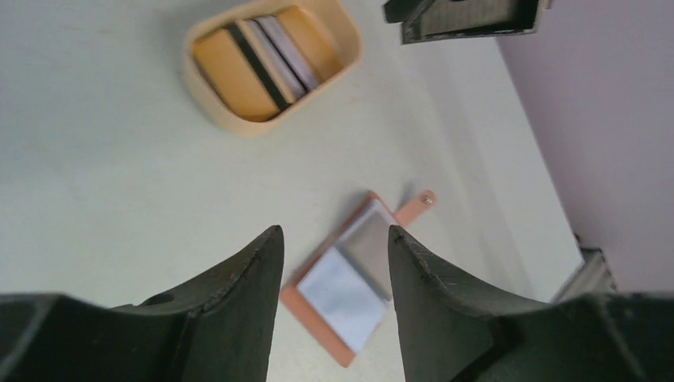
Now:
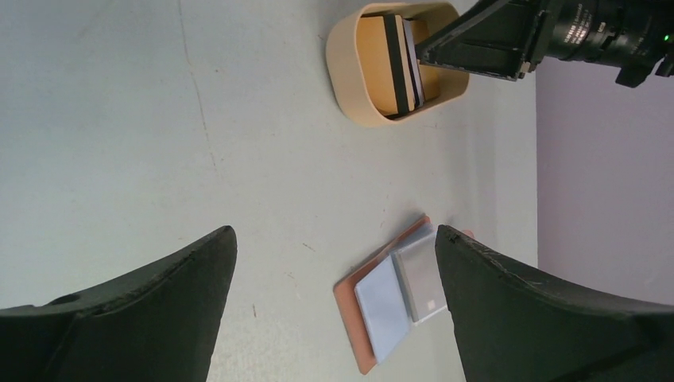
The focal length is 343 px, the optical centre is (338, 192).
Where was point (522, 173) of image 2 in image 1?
[496, 104]
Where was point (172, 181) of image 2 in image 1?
[63, 257]
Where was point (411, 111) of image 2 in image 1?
[293, 102]
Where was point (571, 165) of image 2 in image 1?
[555, 74]
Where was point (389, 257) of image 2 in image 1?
[331, 248]
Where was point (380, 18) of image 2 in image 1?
[222, 33]
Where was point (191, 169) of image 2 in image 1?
[80, 240]
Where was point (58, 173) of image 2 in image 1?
out of view
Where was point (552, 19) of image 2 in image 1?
out of view
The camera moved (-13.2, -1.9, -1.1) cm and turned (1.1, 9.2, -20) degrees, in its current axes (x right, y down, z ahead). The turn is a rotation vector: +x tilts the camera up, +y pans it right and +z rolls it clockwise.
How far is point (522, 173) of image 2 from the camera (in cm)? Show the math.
Same point in image 1: (496, 104)
Lens distortion: small
Corrected for the turn = (496, 104) rotated by (-1.1, -9.2, 20) degrees = (452, 162)
Shift in x = 452 − 522 = -70 px
Pixels from centre = 452 − 338 = 114 px
Depth = (focal length × move right − pixels from centre × move ahead) ÷ shift = (343 × (-13.2) − 114 × (-1.1)) ÷ (-70) = (-4527.6 − (-125.4)) ÷ (-70) = -4402.2 ÷ (-70) = 62.9 cm
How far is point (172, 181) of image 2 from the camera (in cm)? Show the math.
Same point in image 1: (63, 257)
Lens distortion: small
Corrected for the turn = (63, 257) rotated by (-1.1, -9.2, 20) degrees = (-50, 150)
Shift in x = -50 − 172 = -222 px
Pixels from centre = -50 − 338 = -388 px
Depth = (focal length × move right − pixels from centre × move ahead) ÷ shift = (343 × (-13.2) − (-388) × (-1.1)) ÷ (-222) = (-4527.6 − 426.8) ÷ (-222) = -4954.4 ÷ (-222) = 22.3 cm
